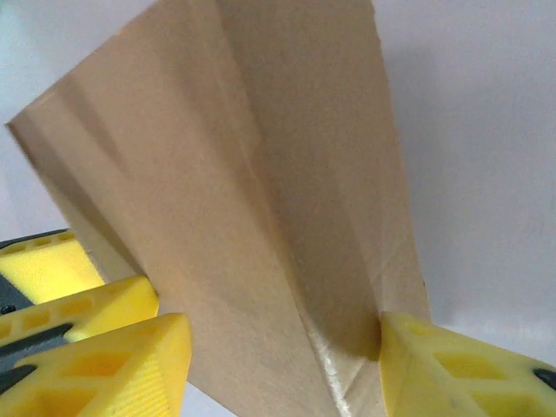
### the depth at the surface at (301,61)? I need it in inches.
Around 2.9 inches.

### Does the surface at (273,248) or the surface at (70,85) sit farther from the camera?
The surface at (70,85).

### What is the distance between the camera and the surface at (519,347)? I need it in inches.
Around 5.6 inches.

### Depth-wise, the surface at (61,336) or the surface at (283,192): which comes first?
The surface at (283,192).

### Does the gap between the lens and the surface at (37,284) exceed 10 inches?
No.

